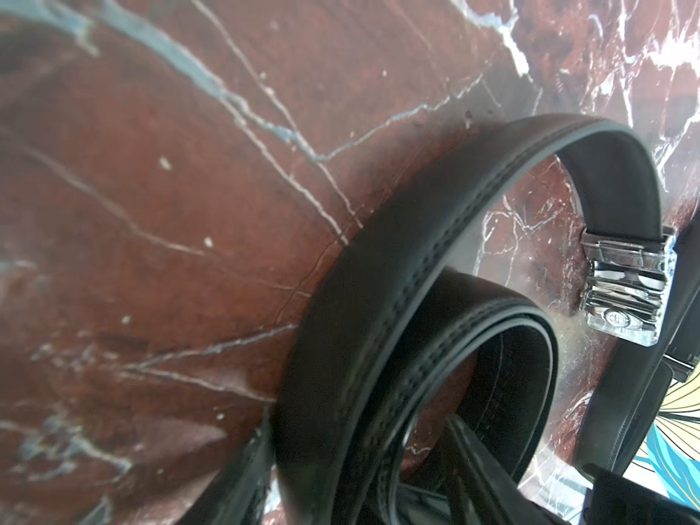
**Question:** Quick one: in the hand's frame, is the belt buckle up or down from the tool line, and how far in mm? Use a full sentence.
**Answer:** The gripper-frame vertical offset from the gripper line to the belt buckle comes out to 2 mm up.

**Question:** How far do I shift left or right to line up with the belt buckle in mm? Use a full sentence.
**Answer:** The lateral move that lines the hand up with the belt buckle is 171 mm right.

